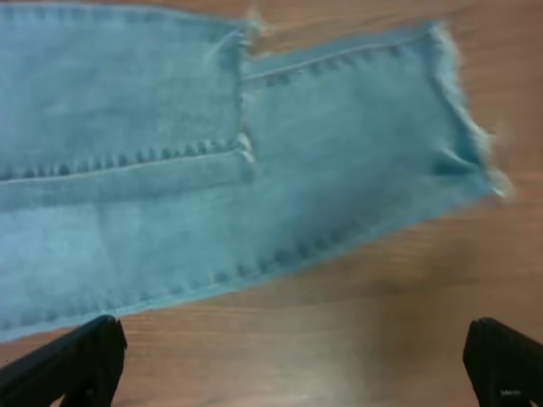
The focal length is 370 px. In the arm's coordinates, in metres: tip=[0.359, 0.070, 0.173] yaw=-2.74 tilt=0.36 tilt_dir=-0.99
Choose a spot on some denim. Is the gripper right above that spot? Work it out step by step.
Denim: pixel (167, 167)
Where the gripper would land: (312, 231)
Error right in the picture ≈ -0.112 m
Error up in the picture ≈ 0.048 m
Picture right, in the arm's axes = (cos(yaw), sin(yaw)) = (cos(-2.74), sin(-2.74)) = (-0.920, -0.391)
Picture up, in the arm's axes = (-sin(yaw), cos(yaw)) = (0.391, -0.920)
Move = error right × picture right + error up × picture up = -0.112 × (-0.920, -0.391) + 0.048 × (0.391, -0.920) = (0.122, 0.000) m
Target = tip + move = (0.359, 0.070) + (0.122, 0.000) = (0.481, 0.070) m
Distance to move = √(0.122² + 0.000²) = 0.122 m
Lined up (within 0.02 m)? 0.122 ≥ 0.02, so no
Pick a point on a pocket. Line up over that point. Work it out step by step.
Pocket: pixel (87, 97)
Where the gripper would land: (312, 231)
Error right in the picture ≈ -0.177 m
Error up in the picture ≈ 0.102 m
Picture right, in the arm's axes = (cos(yaw), sin(yaw)) = (cos(-2.74), sin(-2.74)) = (-0.920, -0.391)
Picture up, in the arm's axes = (-sin(yaw), cos(yaw)) = (0.391, -0.920)
Move = error right × picture right + error up × picture up = -0.177 × (-0.920, -0.391) + 0.102 × (0.391, -0.920) = (0.203, -0.025) m
Target = tip + move = (0.359, 0.070) + (0.203, -0.025) = (0.562, 0.045) m
Distance to move = √(0.203² + (-0.025)²) = 0.205 m
Lined up before the move (within 0.02 m)? 0.205 ≥ 0.02, so no
